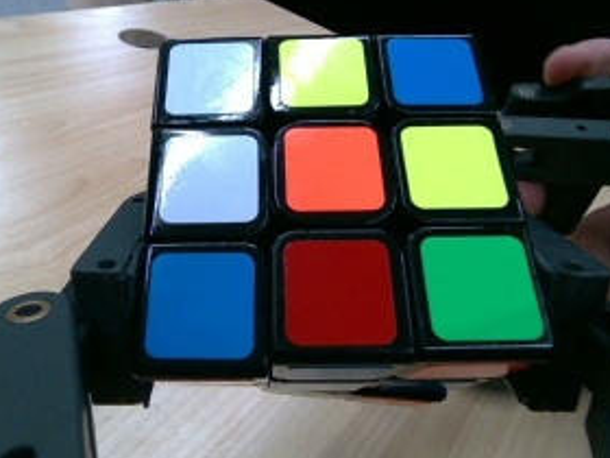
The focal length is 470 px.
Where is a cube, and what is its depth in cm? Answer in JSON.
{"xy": [338, 203], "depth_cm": 7.7}
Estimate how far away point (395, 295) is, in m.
0.07
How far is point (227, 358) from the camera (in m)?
0.07
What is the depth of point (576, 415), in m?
0.23
